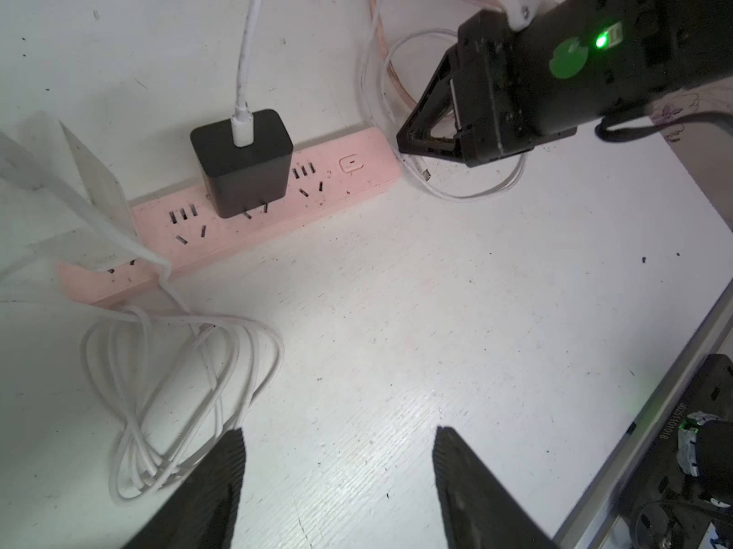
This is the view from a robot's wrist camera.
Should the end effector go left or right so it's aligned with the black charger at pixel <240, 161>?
Easy: left.
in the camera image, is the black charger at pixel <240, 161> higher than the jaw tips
Yes.
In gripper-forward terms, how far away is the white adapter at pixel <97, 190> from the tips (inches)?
Approx. 3.4 inches.
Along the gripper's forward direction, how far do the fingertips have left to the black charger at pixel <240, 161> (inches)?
I'd say 4.0 inches.
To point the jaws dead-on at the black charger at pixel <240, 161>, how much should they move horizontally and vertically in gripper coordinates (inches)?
To line the gripper up with the black charger at pixel <240, 161> in its own frame, it should move 2.0 inches left and 2.5 inches up.
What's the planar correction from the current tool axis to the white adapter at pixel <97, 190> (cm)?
Move the gripper 11.7 centimeters left and 5.3 centimeters up.
